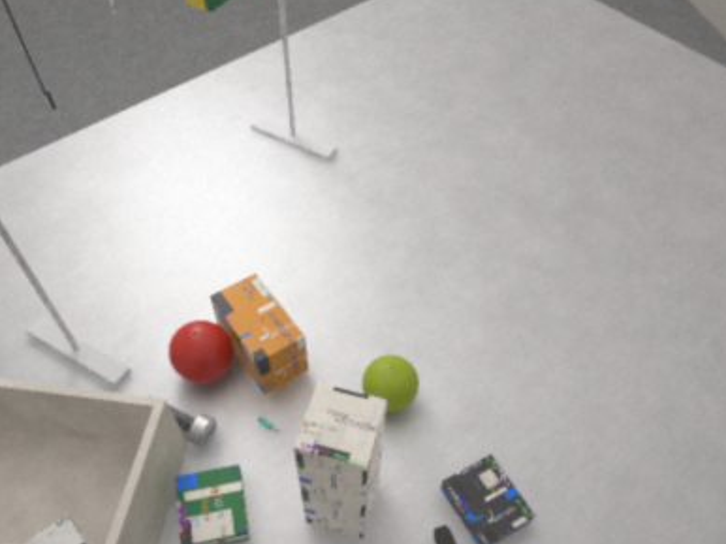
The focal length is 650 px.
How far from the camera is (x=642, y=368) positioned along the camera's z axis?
2.849ft

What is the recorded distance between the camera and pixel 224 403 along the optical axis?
0.822m

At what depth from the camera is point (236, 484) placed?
72.5cm

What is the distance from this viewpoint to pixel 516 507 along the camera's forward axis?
0.714 metres

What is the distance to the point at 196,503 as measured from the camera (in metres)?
0.710

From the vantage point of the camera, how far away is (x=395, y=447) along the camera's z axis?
0.787 meters

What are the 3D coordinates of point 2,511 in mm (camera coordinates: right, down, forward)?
(-415, 275, 723)

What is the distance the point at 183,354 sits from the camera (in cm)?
79.0

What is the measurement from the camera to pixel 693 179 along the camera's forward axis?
110.8 cm

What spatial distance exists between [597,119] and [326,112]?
48.5 centimetres

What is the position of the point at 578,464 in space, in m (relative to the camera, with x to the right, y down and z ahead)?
(0.262, 0.235, 0.778)

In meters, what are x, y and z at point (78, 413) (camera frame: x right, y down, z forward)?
(-0.323, 0.161, 0.725)

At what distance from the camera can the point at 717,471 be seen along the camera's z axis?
0.775 meters
